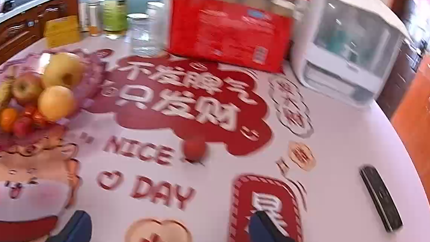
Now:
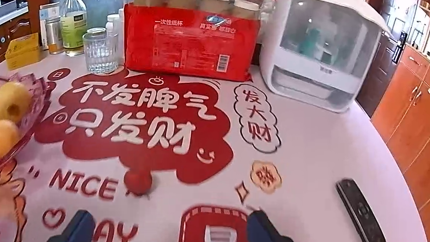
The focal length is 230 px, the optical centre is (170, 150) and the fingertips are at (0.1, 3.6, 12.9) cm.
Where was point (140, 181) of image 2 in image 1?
[195, 150]
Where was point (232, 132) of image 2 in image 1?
[270, 116]
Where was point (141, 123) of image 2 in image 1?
[190, 101]
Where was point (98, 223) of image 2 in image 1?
[156, 185]
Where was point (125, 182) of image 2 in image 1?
[180, 150]
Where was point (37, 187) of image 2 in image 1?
[90, 152]
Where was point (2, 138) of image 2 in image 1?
[57, 103]
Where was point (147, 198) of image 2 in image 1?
[201, 165]
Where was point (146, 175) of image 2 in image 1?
[200, 145]
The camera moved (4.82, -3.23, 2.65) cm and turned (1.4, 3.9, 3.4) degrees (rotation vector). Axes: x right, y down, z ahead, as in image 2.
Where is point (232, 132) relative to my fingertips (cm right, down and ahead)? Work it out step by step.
In image 1: (270, 116)
Lens distortion: too large to triangulate
Depth: about 36.7 cm
Right of the camera: about 10.2 cm
Down from the camera: about -3.0 cm
From the fingertips = (right, down, depth) - fingertips = (10.2, -3.0, 36.7) - (0.1, 3.6, 12.9) = (10.1, -6.6, 23.8) cm
Would the fingertips close on that exact spot? no
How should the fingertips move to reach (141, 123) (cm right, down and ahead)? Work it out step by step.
In image 1: (190, 101)
Lens distortion: small
Without the rotation = (190, 101) rotated by (-1.4, -3.9, -3.4) degrees = (171, 106)
Disparity in x = 171 - 141 = 30 px
Pixels from centre = 171 - 170 = 1 px
Depth = (focal length * move right - pixels from centre * move ahead) / disparity = (230 * 4.82 - 1 * 2.65) / 30 = (1108.6 - 2.65) / 30 = 1105.95 / 30 = 36.9 cm
Right of the camera = (x - centre x) * depth / focal length = (141 - 170) * 36.9 / 230 = -4.7 cm
Down from the camera = (y - centre y) * depth / focal length = (123 - 150) * 36.9 / 230 = -4.3 cm
From the fingertips = (right, down, depth) - fingertips = (-4.7, -4.3, 36.9) - (0.1, 3.6, 12.9) = (-4.8, -7.9, 24.0) cm
Would the fingertips close on that exact spot? no
